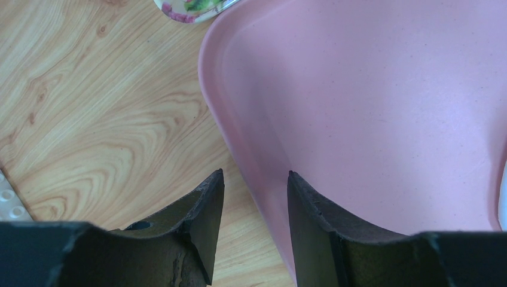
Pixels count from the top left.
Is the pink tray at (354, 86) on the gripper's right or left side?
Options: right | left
right
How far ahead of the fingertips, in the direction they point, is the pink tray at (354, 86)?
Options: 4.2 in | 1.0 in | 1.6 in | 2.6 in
1.0 in
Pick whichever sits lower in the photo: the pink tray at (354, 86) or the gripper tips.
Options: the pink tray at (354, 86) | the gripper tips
the gripper tips
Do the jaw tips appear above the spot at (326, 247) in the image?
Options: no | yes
yes
